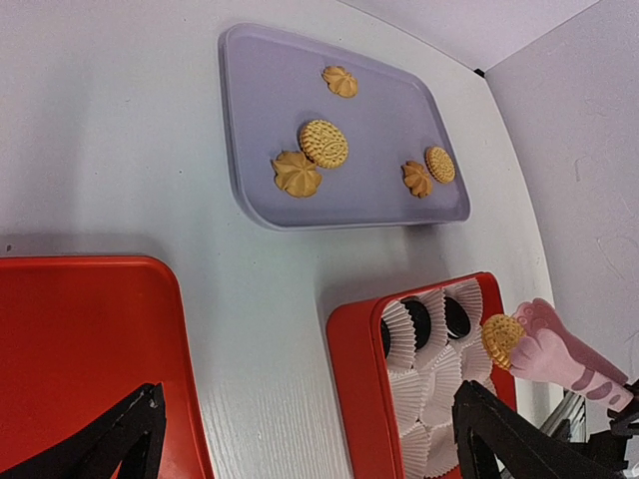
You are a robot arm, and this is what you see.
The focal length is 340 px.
A lid slides in horizontally and hides the black round sandwich cookie at pixel 457,321 only after hiding the disc cookie at pixel 322,142. From which side of the image does it enter: right or left?
1. right 2. left
2
For someone being photographed and looking back at this camera, is the black round sandwich cookie at pixel 457,321 on their left or right?
1. right 2. left
2
